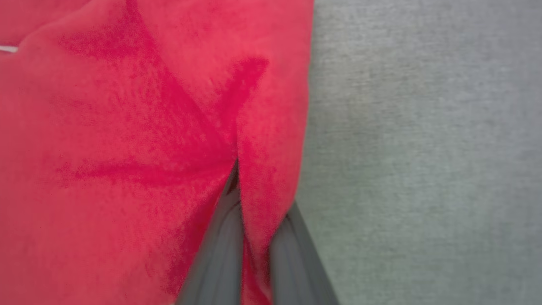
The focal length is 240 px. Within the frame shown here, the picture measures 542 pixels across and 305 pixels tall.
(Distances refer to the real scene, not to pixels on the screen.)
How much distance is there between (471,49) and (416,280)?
0.363ft

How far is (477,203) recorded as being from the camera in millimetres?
112

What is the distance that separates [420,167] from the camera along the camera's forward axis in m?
0.114

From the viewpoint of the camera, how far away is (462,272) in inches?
4.43

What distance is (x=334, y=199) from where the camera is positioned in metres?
0.117

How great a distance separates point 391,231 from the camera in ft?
0.378

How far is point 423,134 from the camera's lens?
11.4 centimetres

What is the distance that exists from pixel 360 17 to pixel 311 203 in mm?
93

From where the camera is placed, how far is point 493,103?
0.370 ft

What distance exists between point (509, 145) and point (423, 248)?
61 mm

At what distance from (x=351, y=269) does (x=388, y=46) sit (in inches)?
4.21

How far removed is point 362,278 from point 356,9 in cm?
12.9

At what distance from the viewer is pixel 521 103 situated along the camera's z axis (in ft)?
0.367

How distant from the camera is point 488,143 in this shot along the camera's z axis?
11.2 centimetres

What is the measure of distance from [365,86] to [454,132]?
45 mm

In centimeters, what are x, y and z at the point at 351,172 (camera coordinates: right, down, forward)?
(3.8, 0.9, 11.6)

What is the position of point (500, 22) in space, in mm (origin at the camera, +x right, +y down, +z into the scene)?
(110, -62, 114)

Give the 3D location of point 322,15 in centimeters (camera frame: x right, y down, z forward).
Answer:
(2.5, -6.7, 11.6)
